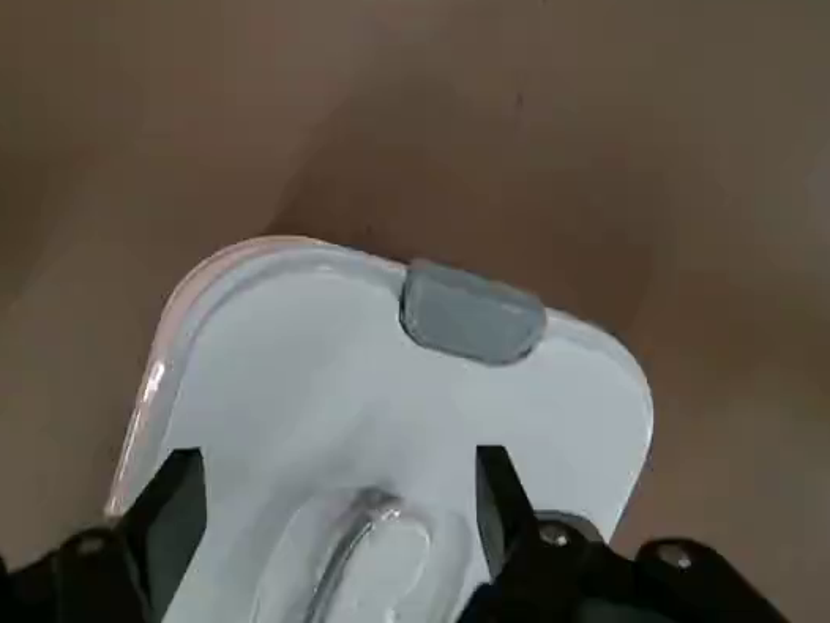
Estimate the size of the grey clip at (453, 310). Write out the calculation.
Physical size ≈ 6.6 cm
Opposite edges: (402, 296), (540, 336)
Apparent size = √((540 - 402)² + (336 - 296)²) = 144 px
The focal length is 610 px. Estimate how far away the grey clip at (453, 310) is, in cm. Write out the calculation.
Distance = focal length × physical size / apparent size = 610 × 6.6 / 144 = 28.0 cm
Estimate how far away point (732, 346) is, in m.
0.47
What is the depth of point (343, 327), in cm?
26.4
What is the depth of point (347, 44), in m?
0.39
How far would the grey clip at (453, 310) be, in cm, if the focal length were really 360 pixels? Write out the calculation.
Distance = focal length × physical size / apparent size = 360 × 6.6 / 144 = 16.5 cm
